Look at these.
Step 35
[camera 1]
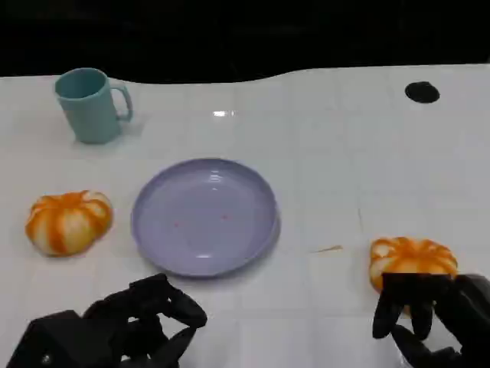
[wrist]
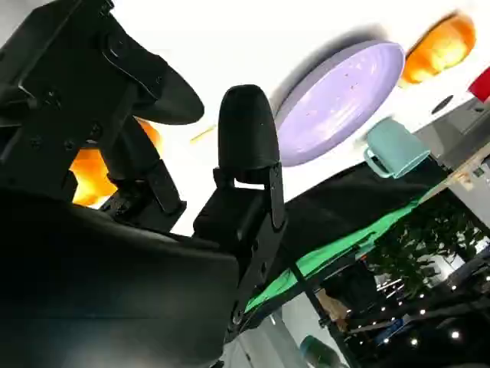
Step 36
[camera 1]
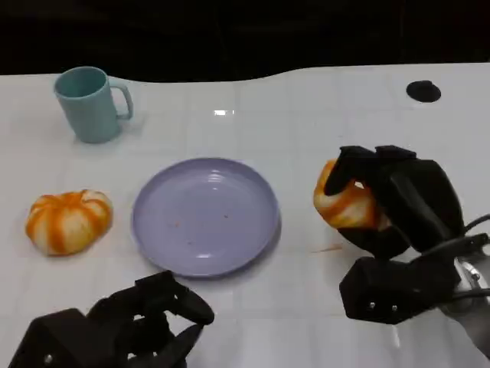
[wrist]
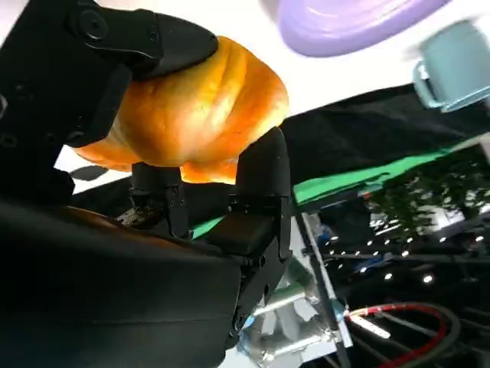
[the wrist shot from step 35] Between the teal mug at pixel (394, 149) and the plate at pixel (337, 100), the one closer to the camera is the plate.
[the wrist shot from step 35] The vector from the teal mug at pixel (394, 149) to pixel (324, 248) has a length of 20.2in.
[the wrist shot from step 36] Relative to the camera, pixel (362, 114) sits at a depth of 36.7in.
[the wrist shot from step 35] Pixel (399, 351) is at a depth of 177.8in.
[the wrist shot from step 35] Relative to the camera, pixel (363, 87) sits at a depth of 15.4in.
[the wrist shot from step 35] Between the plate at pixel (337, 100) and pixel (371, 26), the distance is 3.9in.
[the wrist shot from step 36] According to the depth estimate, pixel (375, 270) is 196.0in from the camera.
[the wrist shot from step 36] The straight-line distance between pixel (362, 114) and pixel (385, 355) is 148.3in.
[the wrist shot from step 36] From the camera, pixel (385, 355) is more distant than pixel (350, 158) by 107.3in.
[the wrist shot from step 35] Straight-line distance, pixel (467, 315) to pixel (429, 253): 55.1in.
